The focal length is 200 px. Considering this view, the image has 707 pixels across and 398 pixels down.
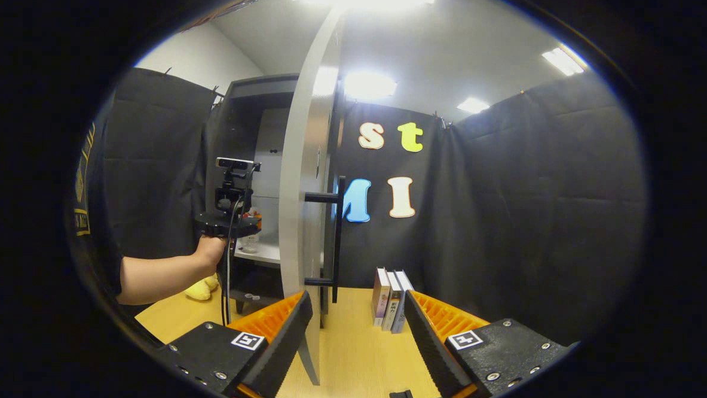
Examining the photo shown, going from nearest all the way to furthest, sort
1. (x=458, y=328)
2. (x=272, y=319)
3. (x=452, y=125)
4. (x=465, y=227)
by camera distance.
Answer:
(x=458, y=328), (x=272, y=319), (x=465, y=227), (x=452, y=125)

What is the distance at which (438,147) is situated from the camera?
1332mm

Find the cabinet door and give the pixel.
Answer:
(300, 215)

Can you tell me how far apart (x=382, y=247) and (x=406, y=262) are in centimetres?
18.3

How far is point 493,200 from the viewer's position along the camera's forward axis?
0.811 metres

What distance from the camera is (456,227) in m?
0.983

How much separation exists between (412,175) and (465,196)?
0.377m

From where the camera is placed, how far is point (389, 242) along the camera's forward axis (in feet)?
3.394

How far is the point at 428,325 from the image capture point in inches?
3.18

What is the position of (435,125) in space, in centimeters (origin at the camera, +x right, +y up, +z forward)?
(69.5, 72.2, 141.3)

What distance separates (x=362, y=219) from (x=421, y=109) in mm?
1282

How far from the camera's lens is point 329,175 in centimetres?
47.9

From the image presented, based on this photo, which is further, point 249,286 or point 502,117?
point 502,117

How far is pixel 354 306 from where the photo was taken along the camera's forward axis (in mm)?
671

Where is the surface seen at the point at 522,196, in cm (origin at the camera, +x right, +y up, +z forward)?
(79.0, 3.1, 63.2)

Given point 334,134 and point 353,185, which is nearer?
point 334,134

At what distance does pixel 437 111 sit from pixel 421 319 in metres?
1.887

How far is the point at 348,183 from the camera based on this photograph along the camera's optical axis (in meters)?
1.115

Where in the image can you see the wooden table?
(357, 359)
